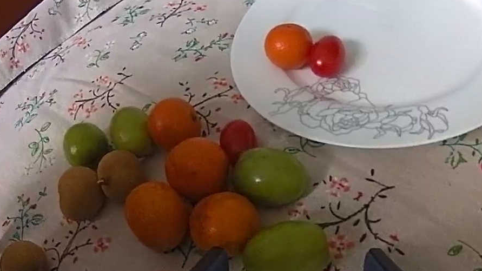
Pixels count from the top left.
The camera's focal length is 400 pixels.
In image terms, the vertical direction the cherry tomato located at <327, 55> must move to reach the green fruit located at <286, 253> is down.
the way the cherry tomato located at <327, 55> has to move sideways to be horizontally centred in the shot: left.
